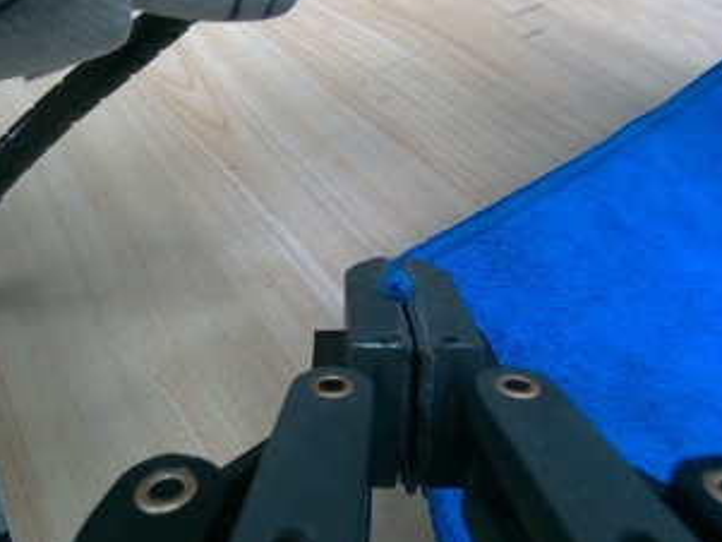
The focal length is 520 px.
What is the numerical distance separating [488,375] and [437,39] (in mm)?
252

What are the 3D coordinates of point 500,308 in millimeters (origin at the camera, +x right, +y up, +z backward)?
(48, -13, -181)

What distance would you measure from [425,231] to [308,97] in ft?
0.332

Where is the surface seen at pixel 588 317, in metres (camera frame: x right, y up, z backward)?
(0.077, -0.016, -0.179)

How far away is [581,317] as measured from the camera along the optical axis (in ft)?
0.587

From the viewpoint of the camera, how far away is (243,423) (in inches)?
6.16

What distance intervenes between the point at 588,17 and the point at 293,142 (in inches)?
7.41

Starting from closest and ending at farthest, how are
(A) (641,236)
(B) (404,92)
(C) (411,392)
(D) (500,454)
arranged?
(D) (500,454) → (C) (411,392) → (A) (641,236) → (B) (404,92)

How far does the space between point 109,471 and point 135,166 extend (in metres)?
0.133

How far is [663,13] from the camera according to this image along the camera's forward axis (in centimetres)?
29.3

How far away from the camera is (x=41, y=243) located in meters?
0.201

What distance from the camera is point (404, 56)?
0.895ft

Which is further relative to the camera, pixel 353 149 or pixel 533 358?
pixel 353 149

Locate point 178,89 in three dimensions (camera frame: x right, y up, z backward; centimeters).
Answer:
(-9.2, 9.2, -26.0)

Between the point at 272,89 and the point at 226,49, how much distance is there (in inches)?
1.93

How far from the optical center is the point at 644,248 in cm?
19.3

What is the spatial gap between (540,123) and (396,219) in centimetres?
8.9

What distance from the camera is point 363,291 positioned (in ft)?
0.317

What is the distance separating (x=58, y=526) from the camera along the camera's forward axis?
0.140m

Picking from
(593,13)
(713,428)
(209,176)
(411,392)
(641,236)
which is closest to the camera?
(411,392)

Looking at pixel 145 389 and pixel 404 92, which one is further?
pixel 404 92

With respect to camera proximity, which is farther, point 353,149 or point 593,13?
point 593,13

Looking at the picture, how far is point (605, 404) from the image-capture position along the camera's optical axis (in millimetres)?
162
